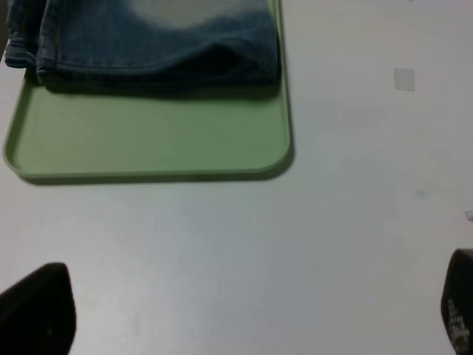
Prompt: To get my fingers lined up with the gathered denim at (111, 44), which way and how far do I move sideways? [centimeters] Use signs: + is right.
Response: -12.9

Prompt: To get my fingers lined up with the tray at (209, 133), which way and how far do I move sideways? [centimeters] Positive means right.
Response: -3.0

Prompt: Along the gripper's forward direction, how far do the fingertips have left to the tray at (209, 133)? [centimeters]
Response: 29.5

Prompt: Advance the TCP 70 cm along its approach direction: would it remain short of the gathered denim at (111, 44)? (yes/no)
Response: No.

